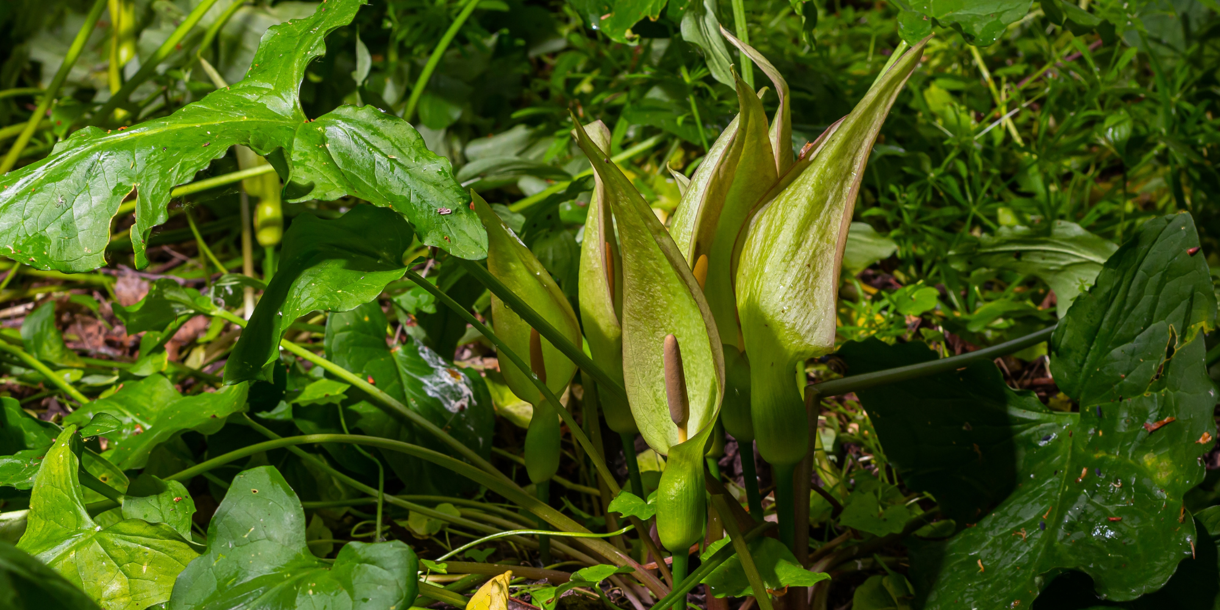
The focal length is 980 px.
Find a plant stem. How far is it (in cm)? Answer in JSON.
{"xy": [925, 367], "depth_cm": 44.4}
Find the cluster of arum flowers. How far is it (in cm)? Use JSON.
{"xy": [701, 300], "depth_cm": 37.8}
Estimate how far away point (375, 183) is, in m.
0.383
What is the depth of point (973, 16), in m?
0.468
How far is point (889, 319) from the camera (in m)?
0.648
